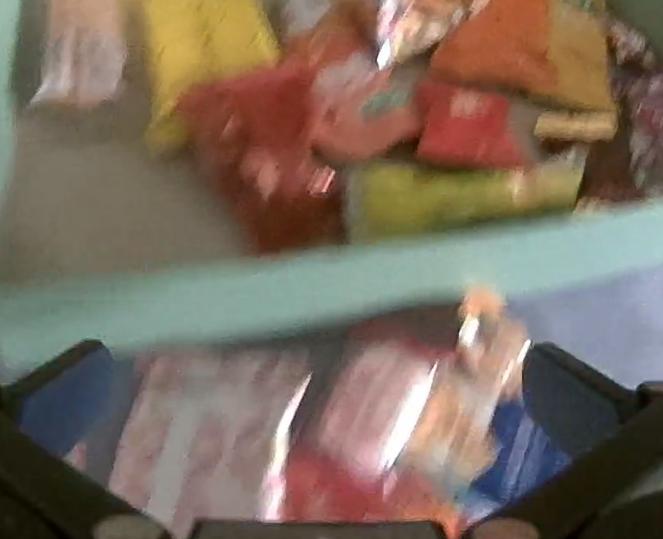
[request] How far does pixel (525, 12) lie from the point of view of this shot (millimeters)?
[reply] Approx. 333 mm
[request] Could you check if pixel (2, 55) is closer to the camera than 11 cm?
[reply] Nope
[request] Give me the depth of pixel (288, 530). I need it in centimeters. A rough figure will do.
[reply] Approx. 6 cm
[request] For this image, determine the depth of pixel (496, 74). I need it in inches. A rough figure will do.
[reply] Approx. 13 in
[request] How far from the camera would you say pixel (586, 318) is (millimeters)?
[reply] Approx. 268 mm
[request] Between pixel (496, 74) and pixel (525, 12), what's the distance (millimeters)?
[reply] Approx. 52 mm
